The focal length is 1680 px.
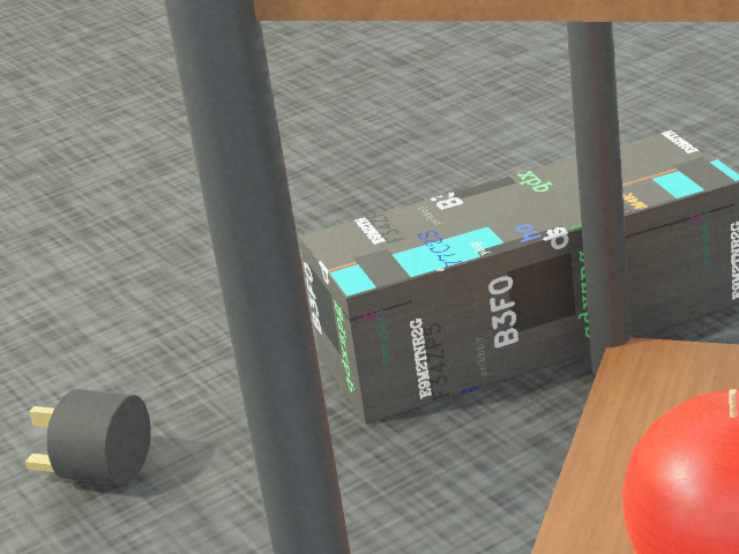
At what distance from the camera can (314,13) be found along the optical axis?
1.129 feet

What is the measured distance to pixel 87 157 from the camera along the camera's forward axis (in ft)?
3.483

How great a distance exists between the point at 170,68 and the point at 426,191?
0.948 feet

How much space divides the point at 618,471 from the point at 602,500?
0.020m

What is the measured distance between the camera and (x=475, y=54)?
112.7 cm

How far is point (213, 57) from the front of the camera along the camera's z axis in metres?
0.346

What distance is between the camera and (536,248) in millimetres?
756

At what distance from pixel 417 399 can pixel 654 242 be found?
0.432 ft

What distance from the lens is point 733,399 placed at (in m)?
0.576

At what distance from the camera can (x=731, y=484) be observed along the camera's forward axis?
1.844 feet

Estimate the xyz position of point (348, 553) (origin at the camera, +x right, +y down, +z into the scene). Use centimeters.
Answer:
(-0.5, 6.9, 42.0)

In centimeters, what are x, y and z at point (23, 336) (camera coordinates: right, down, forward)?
(-17.9, 3.1, 87.6)

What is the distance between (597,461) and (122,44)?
64.9cm

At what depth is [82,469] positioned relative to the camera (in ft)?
2.417

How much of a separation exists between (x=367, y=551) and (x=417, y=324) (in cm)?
11.3

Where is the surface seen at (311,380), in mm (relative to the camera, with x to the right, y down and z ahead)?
(-14, 24, 391)

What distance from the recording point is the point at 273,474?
40.0 centimetres
